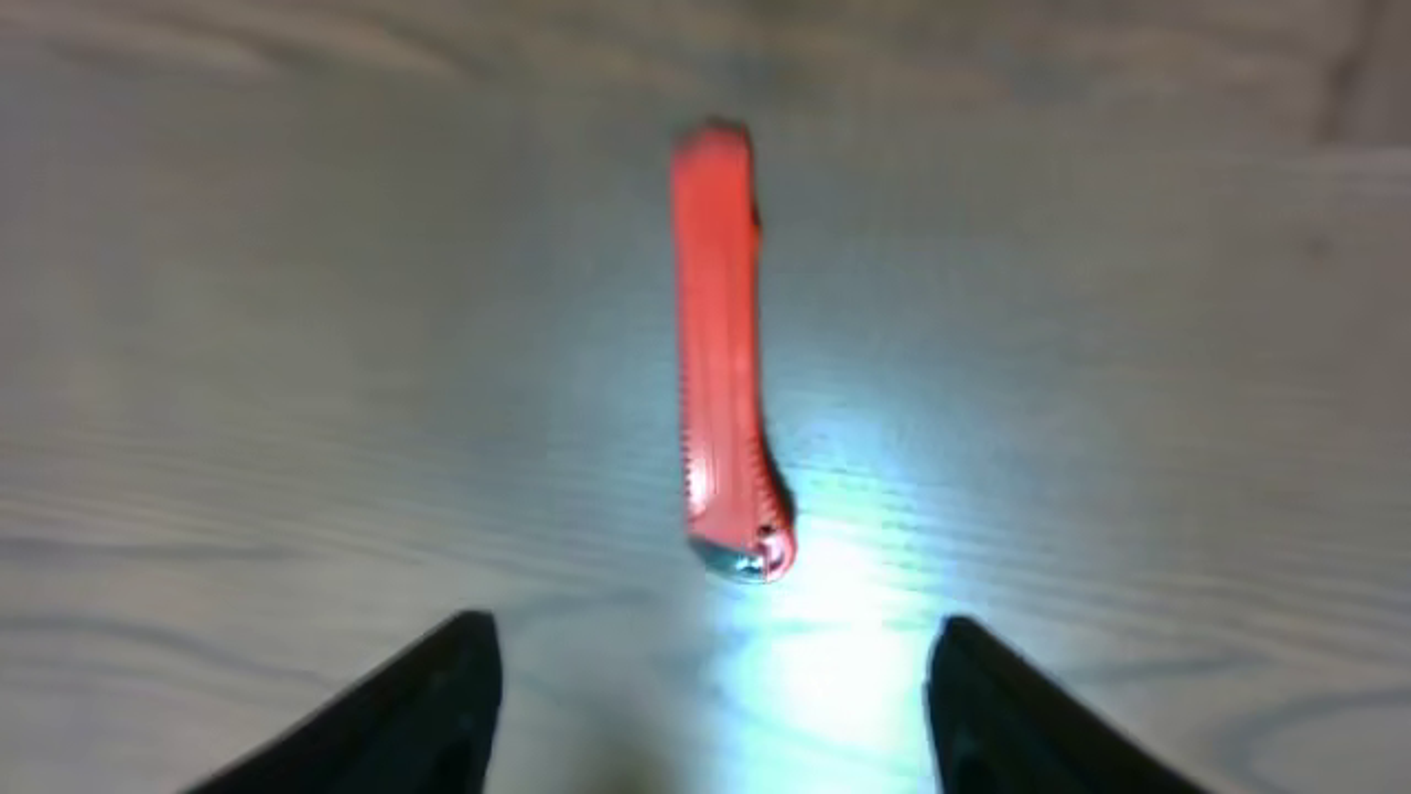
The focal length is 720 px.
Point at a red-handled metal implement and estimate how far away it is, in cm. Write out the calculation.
Position in the image: (737, 497)
Edge pixels: (700, 129), (745, 579)
Span in pixels = sqrt((745 - 700)**2 + (579 - 129)**2) = 452 px
Real span ~ 14.9 cm
Depth = focal length * real span / span in pixels = 720 * 14.9 / 452 = 23.7 cm
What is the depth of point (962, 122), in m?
0.205
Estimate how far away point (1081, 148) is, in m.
0.204
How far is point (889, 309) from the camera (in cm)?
22.7
